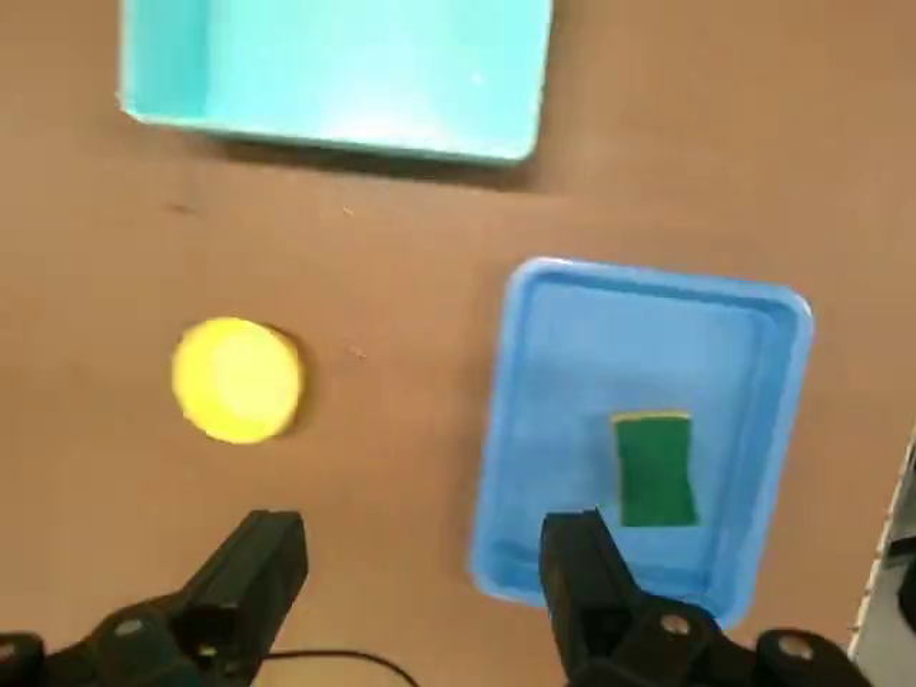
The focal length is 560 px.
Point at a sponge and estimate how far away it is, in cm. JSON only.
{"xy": [653, 440], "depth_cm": 50.3}
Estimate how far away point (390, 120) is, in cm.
50.2
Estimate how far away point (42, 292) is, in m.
0.569
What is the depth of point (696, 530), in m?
0.535
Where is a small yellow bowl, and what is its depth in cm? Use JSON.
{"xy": [236, 371], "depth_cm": 54.5}
